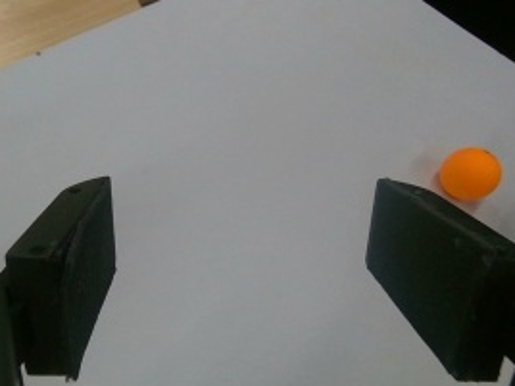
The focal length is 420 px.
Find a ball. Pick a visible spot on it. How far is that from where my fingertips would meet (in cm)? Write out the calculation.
Where the fingertips would meet: at (237, 209), depth ≈ 11.2 cm
Ball: at (469, 173), depth ≈ 30.3 cm
Ahead = object depth - fingertip depth = 30.3 - 11.2 = 19.1 cm
Right of the fingertips ≈ 18.7 cm
Down from the fingertips ≈ -2.2 cm
Straight-line distance = √(ahead² + right² + down²) = √(19.1² + 18.7² + (-2.2)²) = 26.8 cm
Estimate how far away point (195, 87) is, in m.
0.331
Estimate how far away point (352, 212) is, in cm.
30.1
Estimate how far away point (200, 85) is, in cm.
33.3
